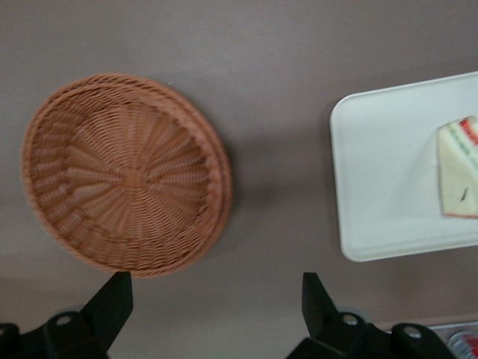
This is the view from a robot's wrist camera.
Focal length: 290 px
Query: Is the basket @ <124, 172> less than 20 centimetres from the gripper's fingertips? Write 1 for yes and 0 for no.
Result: 0
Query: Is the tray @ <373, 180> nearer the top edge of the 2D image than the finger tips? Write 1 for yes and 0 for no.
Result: 1.
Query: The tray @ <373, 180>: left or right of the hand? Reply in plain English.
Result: In this image, the tray @ <373, 180> sits on the gripper's right.
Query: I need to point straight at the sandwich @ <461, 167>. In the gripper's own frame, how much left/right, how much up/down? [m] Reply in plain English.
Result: The alignment correction needed for the sandwich @ <461, 167> in the tool frame is 0.330 metres right and 0.032 metres up.
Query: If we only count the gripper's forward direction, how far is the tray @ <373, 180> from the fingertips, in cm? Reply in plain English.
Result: The forward distance from the fingertips along the gripper's pointing direction to the tray @ <373, 180> is 28.2 centimetres.
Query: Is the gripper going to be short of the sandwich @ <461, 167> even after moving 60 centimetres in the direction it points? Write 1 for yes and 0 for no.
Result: 0
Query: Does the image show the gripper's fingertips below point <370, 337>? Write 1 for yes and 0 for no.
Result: 0.
